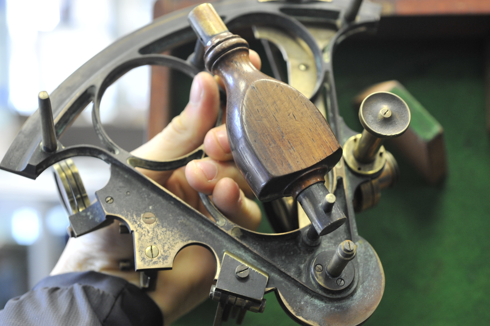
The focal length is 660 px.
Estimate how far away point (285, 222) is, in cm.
39.6
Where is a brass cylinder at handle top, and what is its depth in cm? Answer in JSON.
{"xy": [206, 22], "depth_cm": 34.8}
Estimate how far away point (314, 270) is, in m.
0.341
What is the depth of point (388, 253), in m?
0.503
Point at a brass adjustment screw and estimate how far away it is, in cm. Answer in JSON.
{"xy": [375, 131], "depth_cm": 34.1}
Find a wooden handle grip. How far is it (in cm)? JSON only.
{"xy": [270, 124], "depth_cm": 31.7}
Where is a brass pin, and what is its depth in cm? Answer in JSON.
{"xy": [46, 123], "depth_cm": 34.3}
